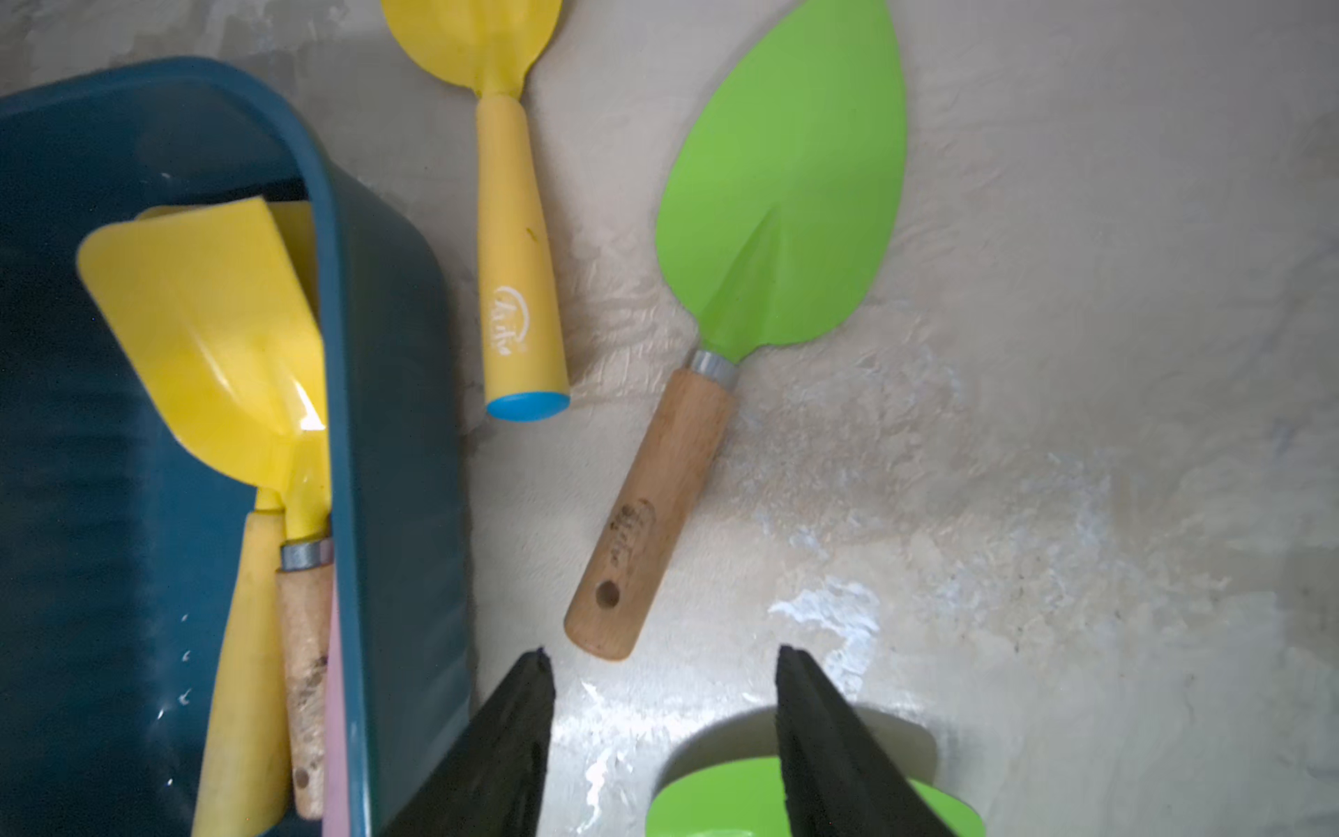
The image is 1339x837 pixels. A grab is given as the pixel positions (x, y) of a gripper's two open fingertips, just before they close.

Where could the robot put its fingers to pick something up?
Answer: [[607, 451], [729, 512]]

